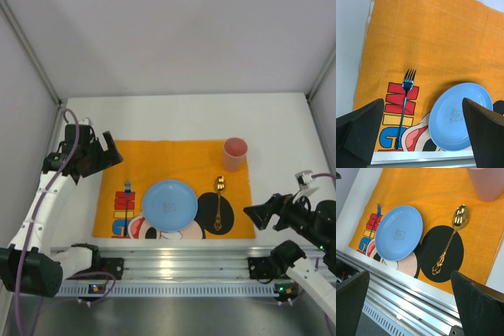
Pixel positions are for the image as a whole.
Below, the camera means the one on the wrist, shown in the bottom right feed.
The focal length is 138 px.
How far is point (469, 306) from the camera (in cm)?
10.2
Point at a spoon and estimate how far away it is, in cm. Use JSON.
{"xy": [449, 241], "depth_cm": 38.2}
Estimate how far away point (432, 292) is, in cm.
37.4
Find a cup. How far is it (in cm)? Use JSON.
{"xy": [486, 182], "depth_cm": 29.0}
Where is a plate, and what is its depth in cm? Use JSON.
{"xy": [399, 232], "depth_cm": 48.8}
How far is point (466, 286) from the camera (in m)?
0.107
